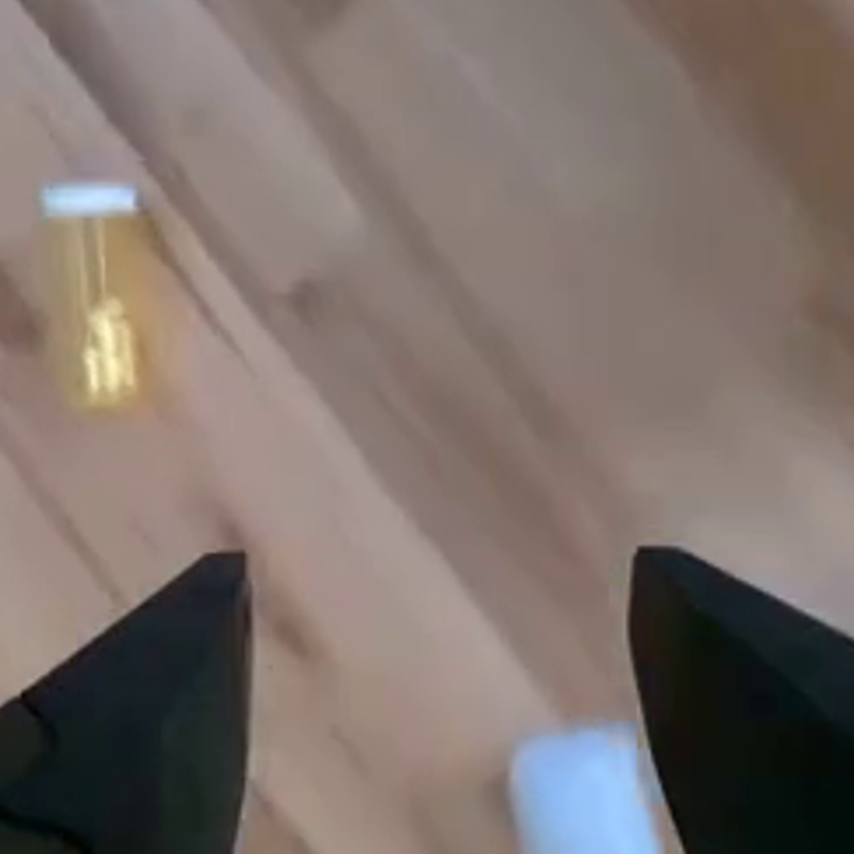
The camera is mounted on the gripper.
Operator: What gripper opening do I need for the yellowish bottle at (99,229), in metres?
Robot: 0.027 m wide.
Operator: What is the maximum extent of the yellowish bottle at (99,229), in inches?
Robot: Best guess, 2.7 in.
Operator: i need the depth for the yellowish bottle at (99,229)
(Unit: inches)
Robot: It's about 12.9 in away.
